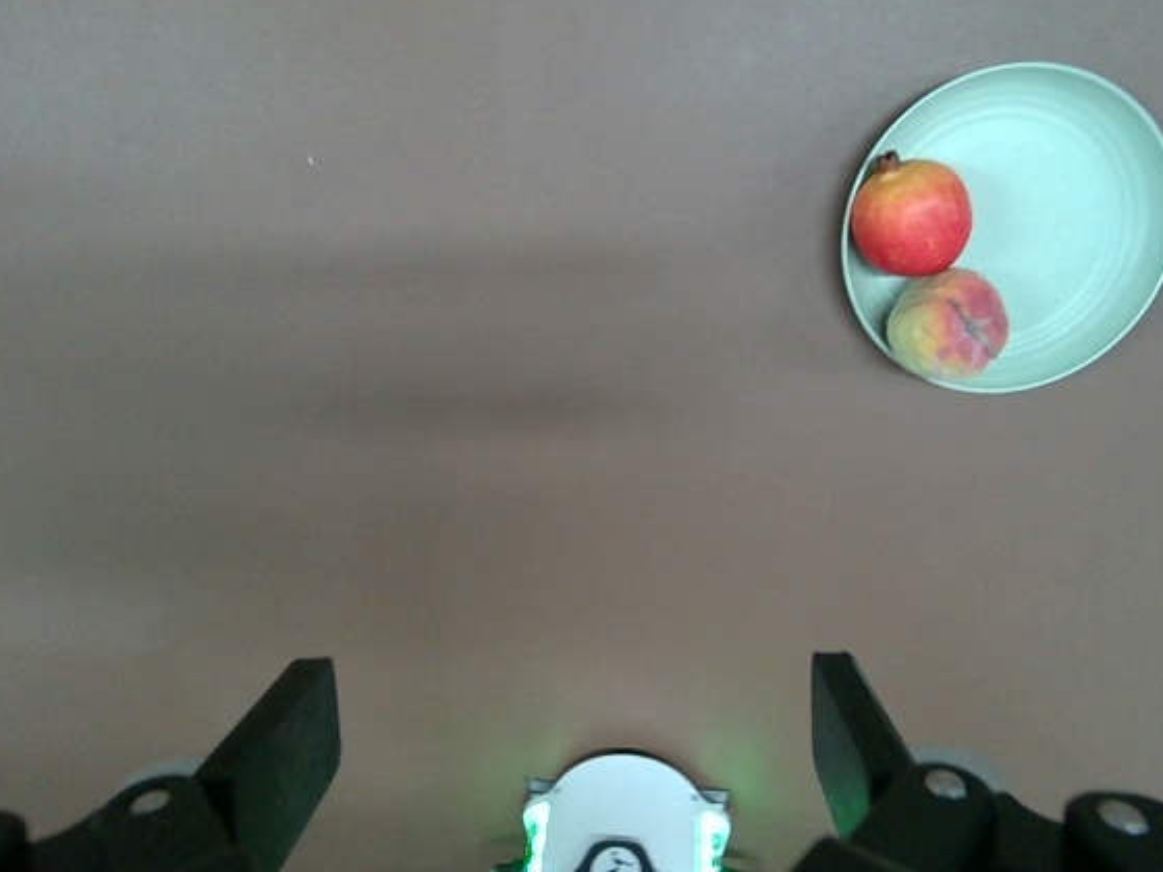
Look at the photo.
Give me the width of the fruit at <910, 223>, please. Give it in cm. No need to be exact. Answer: 7 centimeters
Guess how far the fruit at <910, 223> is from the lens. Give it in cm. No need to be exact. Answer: 51 centimeters
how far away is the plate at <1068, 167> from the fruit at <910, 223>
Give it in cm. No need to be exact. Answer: 14 centimeters
